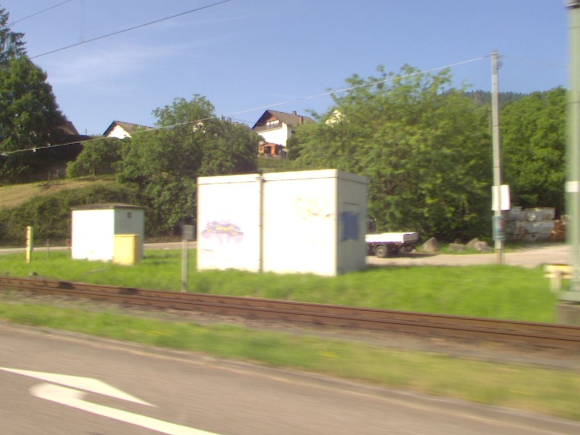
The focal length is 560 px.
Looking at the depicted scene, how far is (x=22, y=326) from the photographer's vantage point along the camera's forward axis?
786 centimetres

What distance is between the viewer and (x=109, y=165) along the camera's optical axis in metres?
69.6

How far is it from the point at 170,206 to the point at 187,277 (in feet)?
140

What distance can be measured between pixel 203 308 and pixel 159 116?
51880 millimetres

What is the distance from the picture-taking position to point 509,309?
1160cm

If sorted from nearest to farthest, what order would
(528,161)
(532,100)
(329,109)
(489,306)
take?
(489,306), (329,109), (528,161), (532,100)

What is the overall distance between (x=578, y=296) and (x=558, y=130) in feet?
159

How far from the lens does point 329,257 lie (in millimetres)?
16199

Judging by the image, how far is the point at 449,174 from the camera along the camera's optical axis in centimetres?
3632

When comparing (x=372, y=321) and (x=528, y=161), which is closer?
(x=372, y=321)

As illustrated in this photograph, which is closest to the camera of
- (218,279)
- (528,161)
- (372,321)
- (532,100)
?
(372,321)

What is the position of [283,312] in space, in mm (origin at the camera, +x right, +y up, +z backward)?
(-112, -1528, -9415)

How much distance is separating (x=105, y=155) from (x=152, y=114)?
6.63m

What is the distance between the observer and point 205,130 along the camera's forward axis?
61779mm

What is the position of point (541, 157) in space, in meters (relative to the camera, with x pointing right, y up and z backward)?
(23.31, 5.38, -53.18)

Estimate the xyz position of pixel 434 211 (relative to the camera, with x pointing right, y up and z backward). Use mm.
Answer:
(10003, 366, -39377)

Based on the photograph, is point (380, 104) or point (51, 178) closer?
point (380, 104)

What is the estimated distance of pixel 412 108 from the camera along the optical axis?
1498 inches

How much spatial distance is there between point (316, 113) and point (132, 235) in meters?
22.0

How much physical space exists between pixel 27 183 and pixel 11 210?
11.4 meters

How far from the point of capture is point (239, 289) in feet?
50.5

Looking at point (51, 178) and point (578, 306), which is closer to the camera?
point (578, 306)

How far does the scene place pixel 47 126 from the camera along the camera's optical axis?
6425 cm
